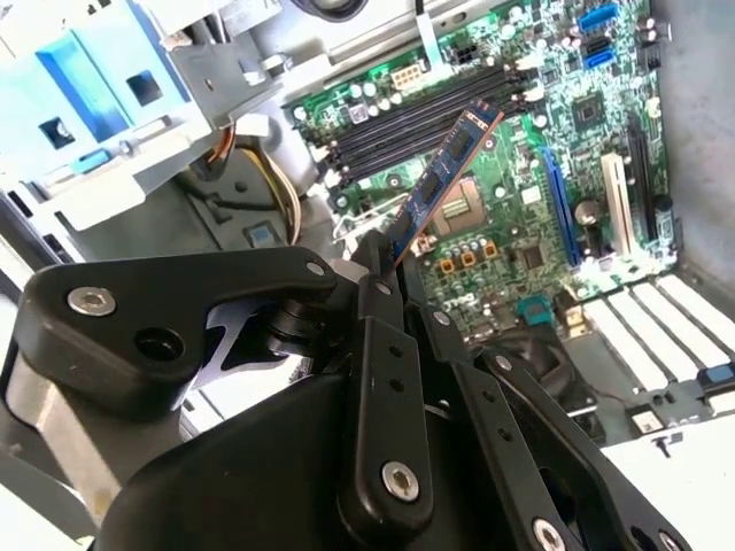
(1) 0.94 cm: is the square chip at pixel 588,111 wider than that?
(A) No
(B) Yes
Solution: B
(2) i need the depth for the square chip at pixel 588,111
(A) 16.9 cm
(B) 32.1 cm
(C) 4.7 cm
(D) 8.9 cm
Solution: B
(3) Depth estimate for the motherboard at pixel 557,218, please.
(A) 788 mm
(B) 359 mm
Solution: B
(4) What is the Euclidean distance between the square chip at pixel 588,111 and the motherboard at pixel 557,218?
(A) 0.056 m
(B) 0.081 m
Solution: B
